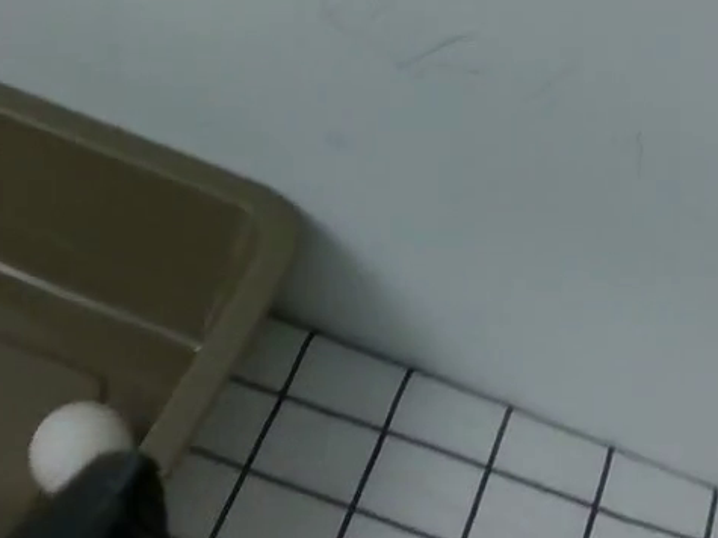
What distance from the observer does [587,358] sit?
0.564m

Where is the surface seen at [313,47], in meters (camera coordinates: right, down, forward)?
(-0.016, -0.079, 0.488)

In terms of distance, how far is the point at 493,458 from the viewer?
60.2 cm

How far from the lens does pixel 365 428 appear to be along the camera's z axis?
0.608m

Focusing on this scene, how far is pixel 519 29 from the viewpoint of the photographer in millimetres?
439

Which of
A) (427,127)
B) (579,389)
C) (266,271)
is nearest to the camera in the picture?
(427,127)

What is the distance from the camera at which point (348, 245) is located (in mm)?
572

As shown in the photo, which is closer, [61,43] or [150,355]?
[61,43]

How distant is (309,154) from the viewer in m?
0.538

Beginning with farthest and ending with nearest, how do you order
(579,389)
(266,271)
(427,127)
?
1. (579,389)
2. (266,271)
3. (427,127)

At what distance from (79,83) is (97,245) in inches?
2.88

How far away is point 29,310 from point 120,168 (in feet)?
0.322

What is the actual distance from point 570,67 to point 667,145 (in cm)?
4.3

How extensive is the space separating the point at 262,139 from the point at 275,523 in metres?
0.160

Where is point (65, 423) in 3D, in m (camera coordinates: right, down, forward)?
(-0.115, 0.061, 0.555)

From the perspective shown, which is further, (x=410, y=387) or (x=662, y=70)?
(x=410, y=387)

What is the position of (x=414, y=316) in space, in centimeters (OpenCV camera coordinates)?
(2.4, 2.1, 59.5)

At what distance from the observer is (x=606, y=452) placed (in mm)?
606

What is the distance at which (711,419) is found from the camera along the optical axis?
0.559 m

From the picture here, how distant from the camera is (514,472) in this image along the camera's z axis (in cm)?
59.9

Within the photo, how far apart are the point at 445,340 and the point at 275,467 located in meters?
0.090

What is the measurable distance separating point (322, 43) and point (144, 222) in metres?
0.135

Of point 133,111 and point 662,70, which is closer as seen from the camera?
point 662,70
